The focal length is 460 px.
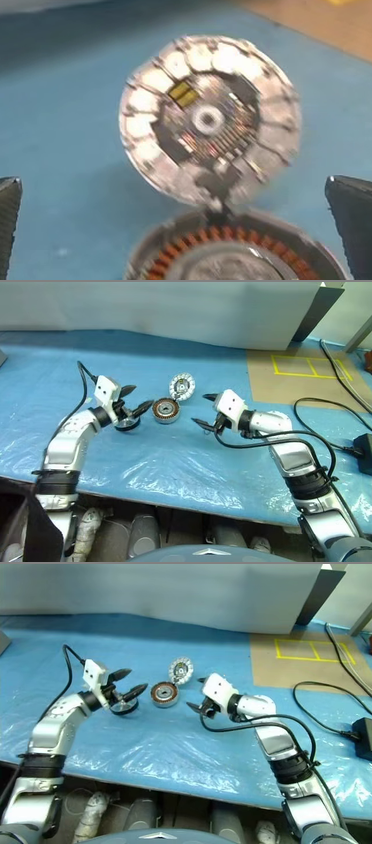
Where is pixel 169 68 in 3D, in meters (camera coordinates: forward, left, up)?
(0.234, 0.009, 0.036)

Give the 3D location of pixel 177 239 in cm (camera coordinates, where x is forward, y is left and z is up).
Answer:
(21.1, 0.5, -4.6)

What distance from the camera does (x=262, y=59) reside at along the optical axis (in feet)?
0.76

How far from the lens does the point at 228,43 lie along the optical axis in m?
0.23

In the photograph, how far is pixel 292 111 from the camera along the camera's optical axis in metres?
0.22

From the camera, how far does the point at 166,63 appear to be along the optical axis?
0.23 m

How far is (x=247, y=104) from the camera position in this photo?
22.9 cm

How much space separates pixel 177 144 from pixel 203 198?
3.0 centimetres

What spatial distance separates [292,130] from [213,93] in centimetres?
4.1

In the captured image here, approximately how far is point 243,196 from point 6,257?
14.6 cm

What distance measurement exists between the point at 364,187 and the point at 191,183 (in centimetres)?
13.3

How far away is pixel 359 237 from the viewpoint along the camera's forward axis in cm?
9.5

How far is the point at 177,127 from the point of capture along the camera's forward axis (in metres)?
0.23

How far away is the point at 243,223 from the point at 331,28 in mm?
398

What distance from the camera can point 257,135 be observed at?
0.23m

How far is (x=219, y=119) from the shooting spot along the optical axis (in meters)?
0.23

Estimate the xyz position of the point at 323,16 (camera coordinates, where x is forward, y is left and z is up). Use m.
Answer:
(0.582, -0.164, 0.150)
